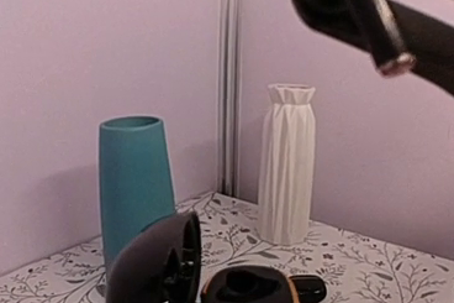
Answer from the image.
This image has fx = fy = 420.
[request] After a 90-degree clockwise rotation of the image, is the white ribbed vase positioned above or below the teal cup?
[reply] below
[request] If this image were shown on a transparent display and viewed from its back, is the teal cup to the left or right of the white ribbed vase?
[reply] right
